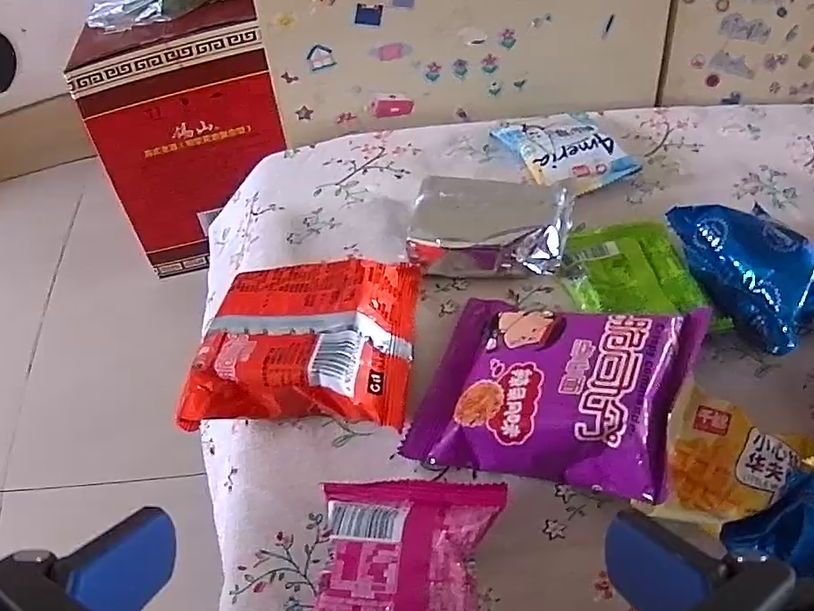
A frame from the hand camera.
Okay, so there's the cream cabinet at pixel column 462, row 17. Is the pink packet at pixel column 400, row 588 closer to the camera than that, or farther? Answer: closer
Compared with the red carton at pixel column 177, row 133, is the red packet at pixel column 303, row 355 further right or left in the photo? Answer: right
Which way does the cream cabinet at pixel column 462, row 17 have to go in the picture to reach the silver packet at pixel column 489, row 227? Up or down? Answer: down
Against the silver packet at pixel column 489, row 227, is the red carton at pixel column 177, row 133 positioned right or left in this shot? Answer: left
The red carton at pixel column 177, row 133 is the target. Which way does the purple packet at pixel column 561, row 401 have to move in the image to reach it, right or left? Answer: left
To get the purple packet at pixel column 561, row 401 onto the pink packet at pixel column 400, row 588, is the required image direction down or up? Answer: down
